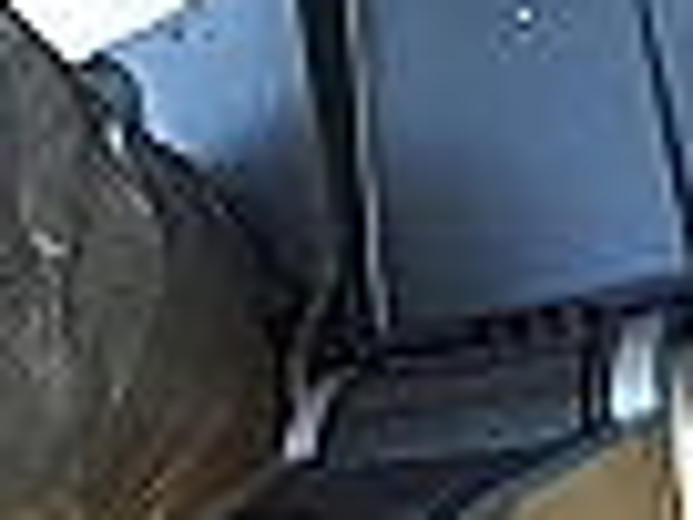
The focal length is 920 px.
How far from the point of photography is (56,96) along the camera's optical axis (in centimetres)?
36.3

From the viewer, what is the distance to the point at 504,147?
475 millimetres

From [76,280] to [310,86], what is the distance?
209 mm

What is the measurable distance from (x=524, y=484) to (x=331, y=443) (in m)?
0.119

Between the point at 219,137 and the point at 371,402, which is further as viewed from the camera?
the point at 219,137

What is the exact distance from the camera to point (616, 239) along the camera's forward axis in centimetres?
43.2

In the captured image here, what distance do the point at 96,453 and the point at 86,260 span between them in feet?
0.242

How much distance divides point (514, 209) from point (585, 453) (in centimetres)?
19.3

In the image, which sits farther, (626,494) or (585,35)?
(585,35)

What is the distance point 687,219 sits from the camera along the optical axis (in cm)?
39.5

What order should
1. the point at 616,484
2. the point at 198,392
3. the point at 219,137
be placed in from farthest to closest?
1. the point at 219,137
2. the point at 198,392
3. the point at 616,484

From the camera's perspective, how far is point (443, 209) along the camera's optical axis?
49.6 centimetres

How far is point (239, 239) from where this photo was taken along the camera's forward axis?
50.0 centimetres

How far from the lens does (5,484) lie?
0.346 m

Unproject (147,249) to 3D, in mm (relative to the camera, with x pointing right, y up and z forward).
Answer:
(-80, 5, 387)

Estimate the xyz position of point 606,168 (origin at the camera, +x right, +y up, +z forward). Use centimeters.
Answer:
(12.6, 4.5, 43.5)

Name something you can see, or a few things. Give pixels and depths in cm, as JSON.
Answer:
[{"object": "trash bag", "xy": [56, 351], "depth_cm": 35.5}]

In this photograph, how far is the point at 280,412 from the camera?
1.537 ft
